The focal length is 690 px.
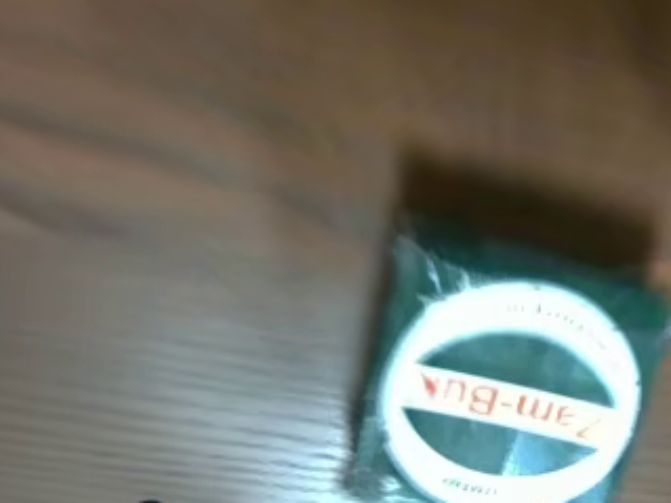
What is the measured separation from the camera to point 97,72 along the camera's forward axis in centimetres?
16.2

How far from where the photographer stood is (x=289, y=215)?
16.5 cm

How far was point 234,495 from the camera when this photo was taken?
7.13 inches

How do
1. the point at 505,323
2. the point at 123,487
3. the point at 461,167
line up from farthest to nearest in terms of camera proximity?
1. the point at 123,487
2. the point at 461,167
3. the point at 505,323

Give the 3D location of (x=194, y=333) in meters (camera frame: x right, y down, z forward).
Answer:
(-0.033, 0.020, 0.173)

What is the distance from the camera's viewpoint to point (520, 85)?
15.5 centimetres

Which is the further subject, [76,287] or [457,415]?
[76,287]

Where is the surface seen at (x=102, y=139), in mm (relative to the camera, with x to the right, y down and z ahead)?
(-50, -24, 165)

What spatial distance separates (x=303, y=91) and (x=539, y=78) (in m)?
0.053

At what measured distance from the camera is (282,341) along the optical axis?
6.76 inches

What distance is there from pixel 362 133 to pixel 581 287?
2.38 inches

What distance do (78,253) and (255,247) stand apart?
0.040m

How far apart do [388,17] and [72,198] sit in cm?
8.2

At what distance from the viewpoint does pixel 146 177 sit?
0.166 m

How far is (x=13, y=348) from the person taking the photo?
0.177m

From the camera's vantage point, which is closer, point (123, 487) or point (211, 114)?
point (211, 114)

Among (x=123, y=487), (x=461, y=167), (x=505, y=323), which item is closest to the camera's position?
(x=505, y=323)

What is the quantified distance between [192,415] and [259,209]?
0.055 m

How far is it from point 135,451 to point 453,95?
11.7 cm

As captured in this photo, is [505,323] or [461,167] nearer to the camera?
[505,323]

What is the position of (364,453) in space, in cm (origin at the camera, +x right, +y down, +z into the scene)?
(0.7, 4.6, 15.4)

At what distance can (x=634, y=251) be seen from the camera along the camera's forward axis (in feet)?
0.525

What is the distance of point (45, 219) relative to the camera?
170 millimetres
